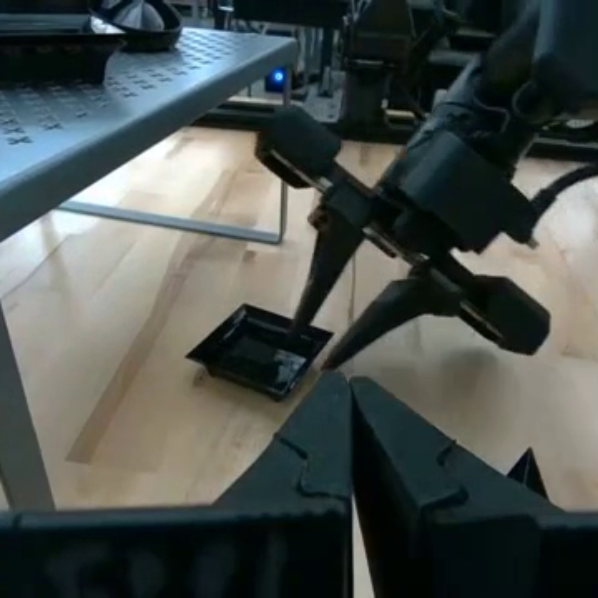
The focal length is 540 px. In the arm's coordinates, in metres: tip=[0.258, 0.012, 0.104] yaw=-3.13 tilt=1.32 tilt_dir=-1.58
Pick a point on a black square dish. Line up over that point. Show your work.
Black square dish: pixel (251, 354)
Spot straight below the gripper: below the image
Gap right in the image ≈ -0.036 m
Gap up in the image ≈ 0.185 m
Image right, in the arm's axes = (cos(yaw), sin(yaw)) = (cos(-3.13), sin(-3.13)) = (-1.000, -0.012)
Image up, in the arm's axes = (-sin(yaw), cos(yaw)) = (0.012, -1.000)
Move = gap right * image right + gap up * image up = -0.036 * (-1.000, -0.012) + 0.185 * (0.012, -1.000) = (0.038, -0.185) m
New position = tip + move = (0.258, 0.012) + (0.038, -0.185) = (0.296, -0.173) m
Length of the move = sqrt(0.038^2 + (-0.185)^2) = 0.189 m
Already lined up (within 0.02 m)? 0.189 >= 0.02, so no
